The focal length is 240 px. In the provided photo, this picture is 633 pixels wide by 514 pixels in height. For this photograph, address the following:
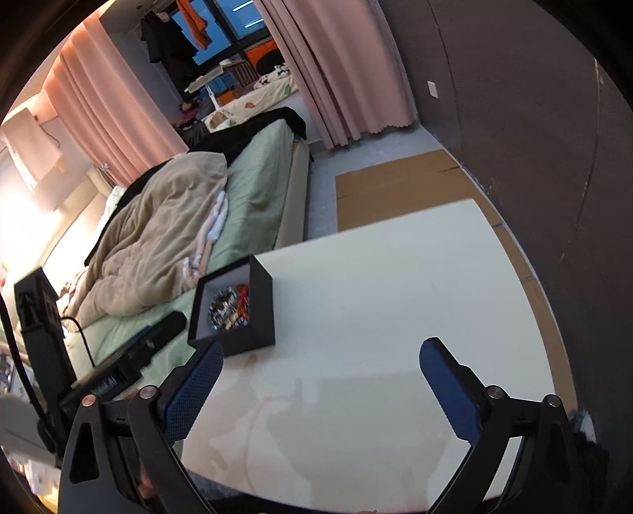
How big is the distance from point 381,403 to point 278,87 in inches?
69.42

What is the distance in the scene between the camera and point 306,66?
1054 millimetres

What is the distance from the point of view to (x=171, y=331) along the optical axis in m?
0.146

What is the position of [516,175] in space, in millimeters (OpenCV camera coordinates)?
(628, -309, 542)

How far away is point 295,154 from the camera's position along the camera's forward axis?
3.753 feet

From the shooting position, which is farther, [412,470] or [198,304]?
[198,304]

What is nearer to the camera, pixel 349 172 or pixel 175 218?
pixel 175 218

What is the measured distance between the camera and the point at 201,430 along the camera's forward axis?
246mm

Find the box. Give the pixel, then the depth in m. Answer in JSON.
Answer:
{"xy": [237, 308], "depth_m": 0.313}

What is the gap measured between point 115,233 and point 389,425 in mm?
1020

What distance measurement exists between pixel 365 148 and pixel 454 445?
5.363 ft

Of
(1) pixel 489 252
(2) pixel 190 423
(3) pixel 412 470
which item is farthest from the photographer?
(1) pixel 489 252

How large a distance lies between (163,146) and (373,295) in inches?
79.66

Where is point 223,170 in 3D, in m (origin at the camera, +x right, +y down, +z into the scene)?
(-0.323, -0.340, 0.720)

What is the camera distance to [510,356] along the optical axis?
6.63 inches

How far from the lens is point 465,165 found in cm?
94.3

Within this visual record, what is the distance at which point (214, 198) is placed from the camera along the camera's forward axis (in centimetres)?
62.8

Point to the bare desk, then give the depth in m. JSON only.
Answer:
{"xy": [396, 277], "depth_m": 0.282}

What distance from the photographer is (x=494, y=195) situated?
74.9cm
